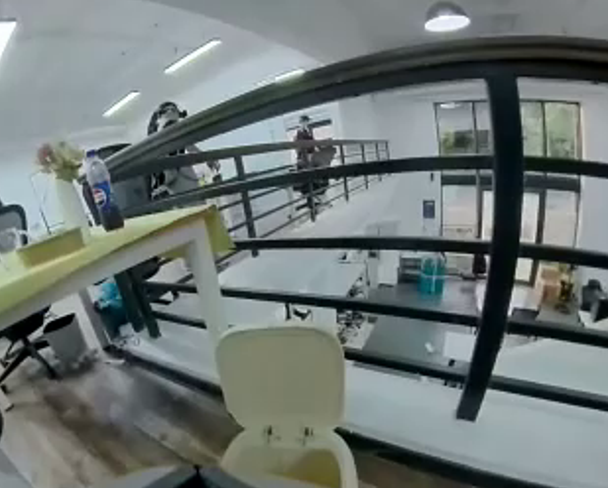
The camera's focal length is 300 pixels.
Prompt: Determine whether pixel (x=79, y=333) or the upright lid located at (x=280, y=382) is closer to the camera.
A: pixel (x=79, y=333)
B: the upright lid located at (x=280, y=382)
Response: B

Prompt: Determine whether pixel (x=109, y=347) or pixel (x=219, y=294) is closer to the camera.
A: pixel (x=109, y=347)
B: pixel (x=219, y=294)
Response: B

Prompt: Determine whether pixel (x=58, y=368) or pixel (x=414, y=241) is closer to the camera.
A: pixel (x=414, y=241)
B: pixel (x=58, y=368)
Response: A

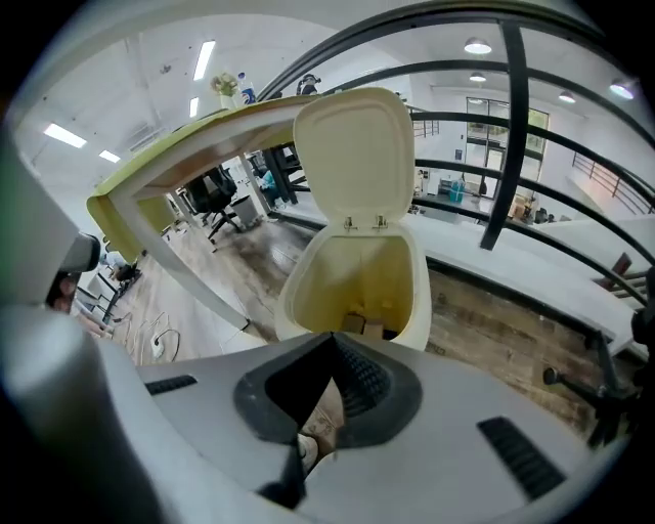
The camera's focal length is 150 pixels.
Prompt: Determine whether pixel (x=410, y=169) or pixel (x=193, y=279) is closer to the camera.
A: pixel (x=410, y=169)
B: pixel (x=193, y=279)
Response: A

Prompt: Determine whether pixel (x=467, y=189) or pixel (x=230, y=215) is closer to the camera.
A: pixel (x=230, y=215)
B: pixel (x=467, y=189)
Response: A

